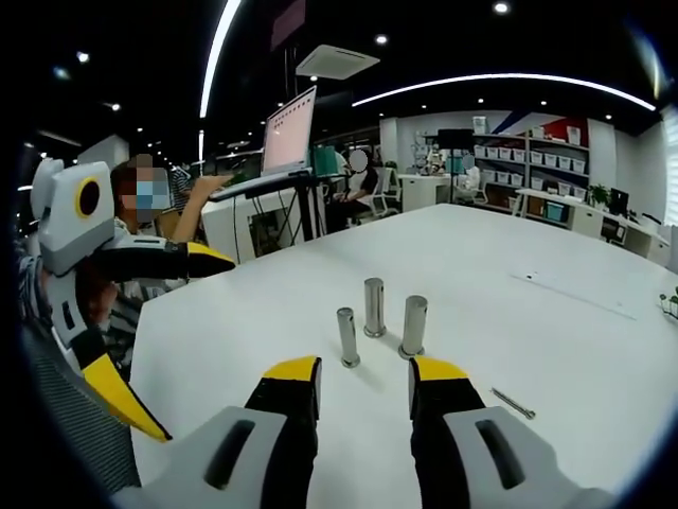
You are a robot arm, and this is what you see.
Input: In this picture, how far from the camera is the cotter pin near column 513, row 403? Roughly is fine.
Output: 0.12 metres
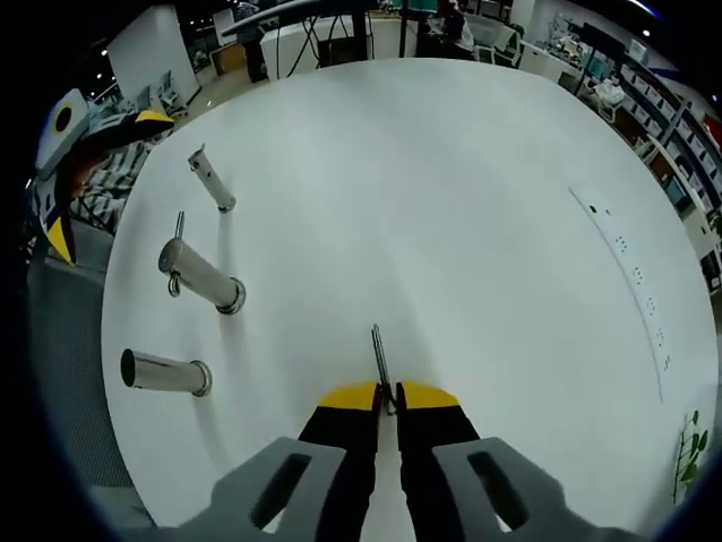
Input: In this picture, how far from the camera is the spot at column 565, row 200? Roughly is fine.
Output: 0.17 metres
